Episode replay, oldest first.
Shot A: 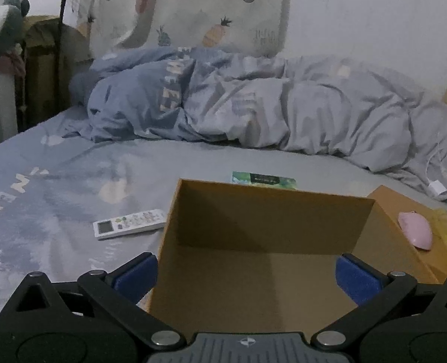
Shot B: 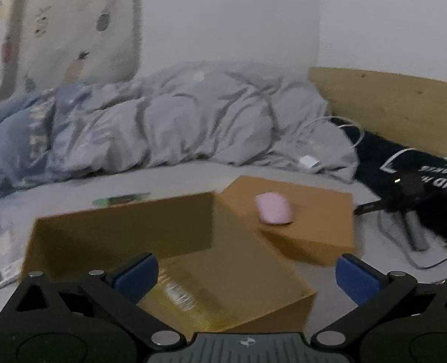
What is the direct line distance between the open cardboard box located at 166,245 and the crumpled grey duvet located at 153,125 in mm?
591

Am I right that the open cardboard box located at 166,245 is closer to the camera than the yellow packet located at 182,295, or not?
no

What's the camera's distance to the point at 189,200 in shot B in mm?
434

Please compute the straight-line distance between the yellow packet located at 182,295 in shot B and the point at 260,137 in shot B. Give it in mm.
710

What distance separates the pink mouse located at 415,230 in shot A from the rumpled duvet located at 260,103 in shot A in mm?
588

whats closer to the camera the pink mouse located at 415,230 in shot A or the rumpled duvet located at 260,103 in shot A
pink mouse

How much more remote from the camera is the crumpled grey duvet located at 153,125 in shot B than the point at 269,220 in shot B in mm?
446

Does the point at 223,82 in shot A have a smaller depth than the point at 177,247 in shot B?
no

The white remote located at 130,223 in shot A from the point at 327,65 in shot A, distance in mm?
1012

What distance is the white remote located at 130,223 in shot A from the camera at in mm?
431

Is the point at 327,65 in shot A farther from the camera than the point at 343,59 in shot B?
no

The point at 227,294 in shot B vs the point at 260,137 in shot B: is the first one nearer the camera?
yes

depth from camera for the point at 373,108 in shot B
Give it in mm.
1095

